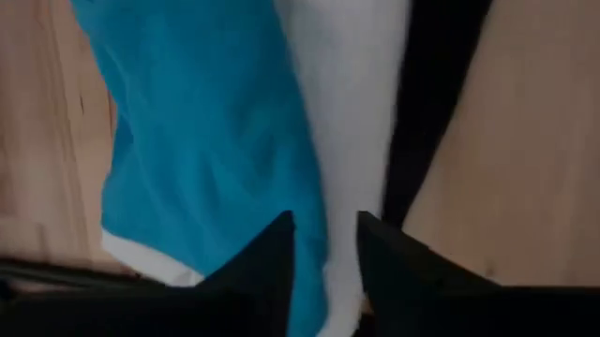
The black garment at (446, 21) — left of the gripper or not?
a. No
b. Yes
a.
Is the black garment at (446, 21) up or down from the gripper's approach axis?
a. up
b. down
a.
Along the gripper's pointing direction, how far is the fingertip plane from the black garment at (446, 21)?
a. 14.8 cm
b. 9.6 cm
a.
